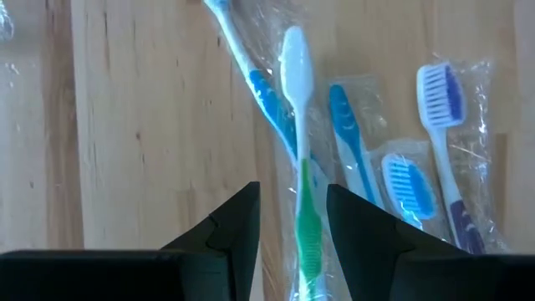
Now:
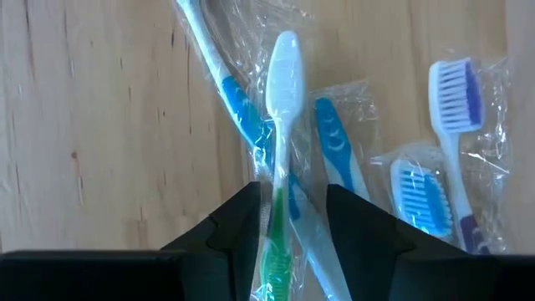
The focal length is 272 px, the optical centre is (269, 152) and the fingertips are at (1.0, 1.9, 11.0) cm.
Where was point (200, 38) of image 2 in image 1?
[230, 39]
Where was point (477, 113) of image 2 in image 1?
[458, 110]
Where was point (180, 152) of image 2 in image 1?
[223, 134]
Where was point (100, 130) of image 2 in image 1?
[159, 116]
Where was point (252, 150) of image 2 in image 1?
[275, 130]
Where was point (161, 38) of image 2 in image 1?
[210, 41]
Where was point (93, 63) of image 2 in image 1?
[155, 63]
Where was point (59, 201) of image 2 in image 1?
[126, 174]
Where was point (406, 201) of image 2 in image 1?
[395, 189]
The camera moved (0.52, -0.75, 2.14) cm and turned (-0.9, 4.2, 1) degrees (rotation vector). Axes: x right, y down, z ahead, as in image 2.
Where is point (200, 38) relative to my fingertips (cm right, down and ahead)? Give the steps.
In image 1: (230, 39)
Lens distortion: small
With the camera's turn undone = (230, 39) rotated by (0.9, -4.2, -1) degrees = (207, 33)
Parallax in x = 207 - 200 = 7 px, too small to triangulate
Depth ≈ 10.8 cm
Right of the camera = (x - centre x) * depth / focal length = (200 - 269) * 10.8 / 272 = -2.7 cm
Down from the camera = (y - centre y) * depth / focal length = (38 - 152) * 10.8 / 272 = -4.5 cm
Offset = (right, down, depth) - fingertips = (-2.7, -4.5, 10.8) - (1.0, 1.9, 11.0) = (-3.7, -6.4, -0.2) cm
If I closed now, would that point be between the fingertips? no
